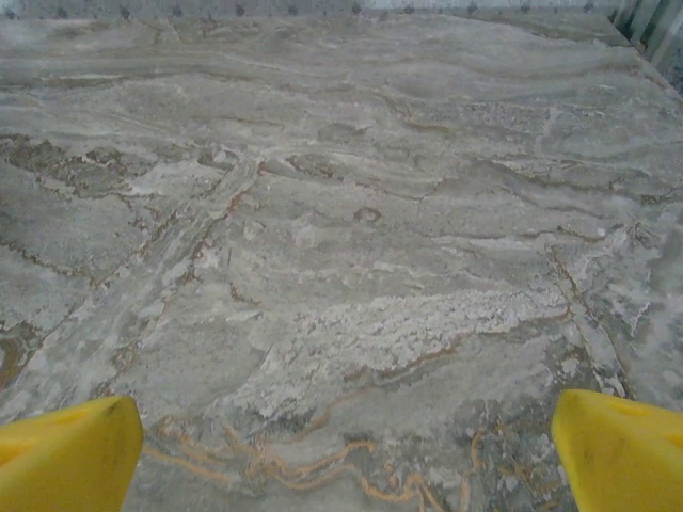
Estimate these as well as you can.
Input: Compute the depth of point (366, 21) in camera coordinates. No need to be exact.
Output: About 15 in from the camera.
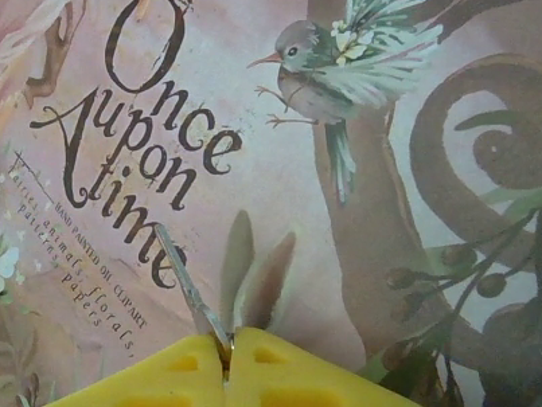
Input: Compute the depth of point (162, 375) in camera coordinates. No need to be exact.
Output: About 3 in from the camera.
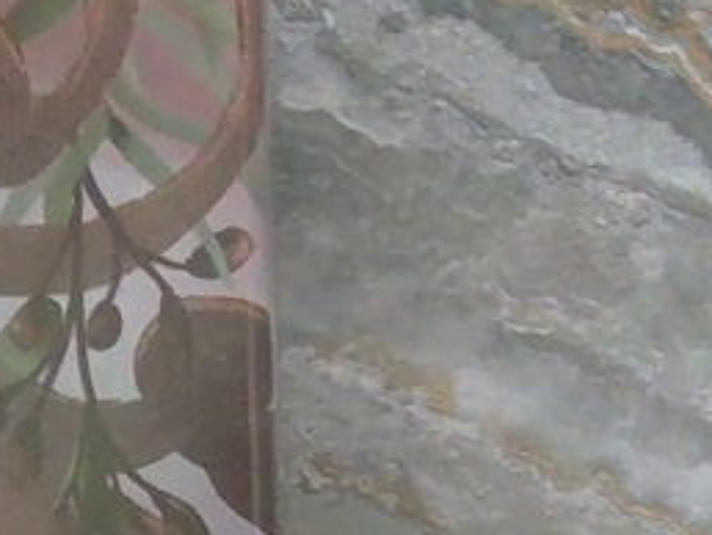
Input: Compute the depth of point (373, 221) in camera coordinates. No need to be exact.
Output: About 7 in from the camera.
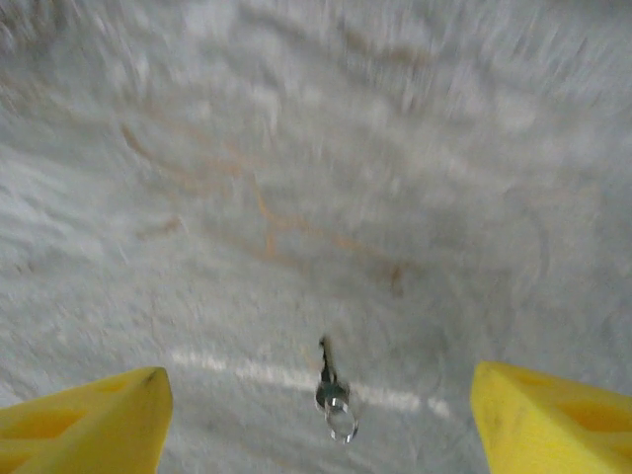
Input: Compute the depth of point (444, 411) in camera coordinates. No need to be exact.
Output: About 6 in from the camera.
